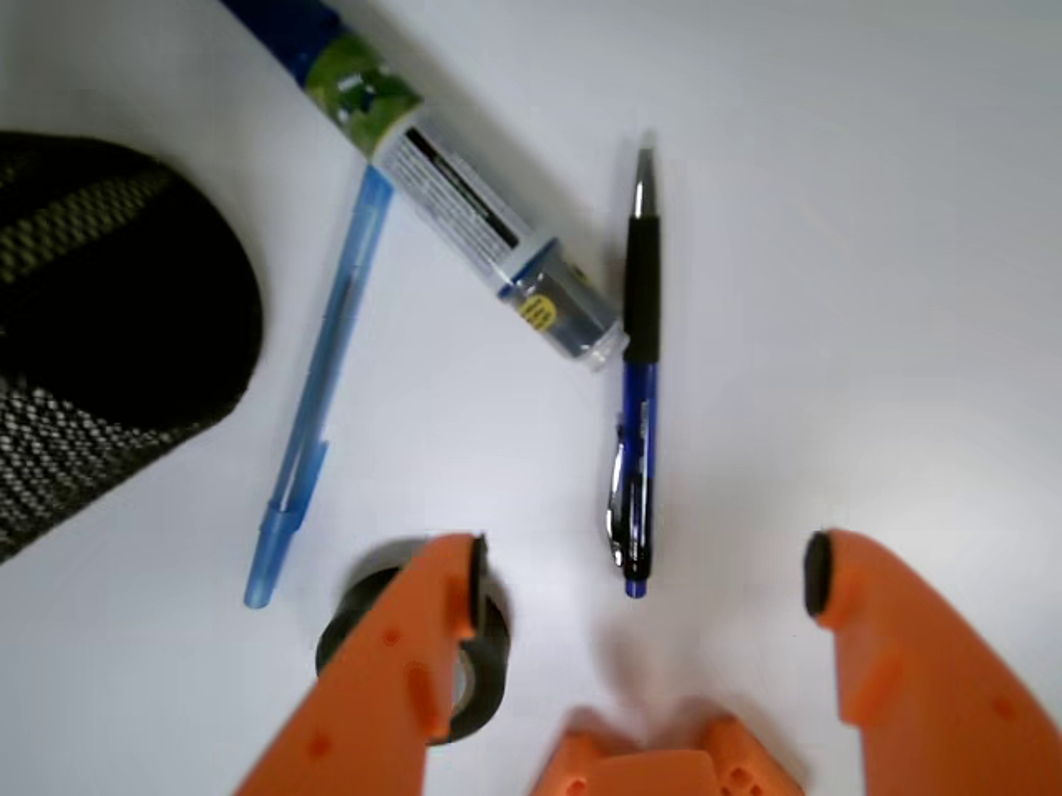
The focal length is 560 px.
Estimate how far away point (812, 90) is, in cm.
14.2
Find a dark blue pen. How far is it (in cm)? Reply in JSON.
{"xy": [639, 373], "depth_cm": 16.0}
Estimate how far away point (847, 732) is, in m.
0.21
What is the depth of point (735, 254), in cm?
15.6
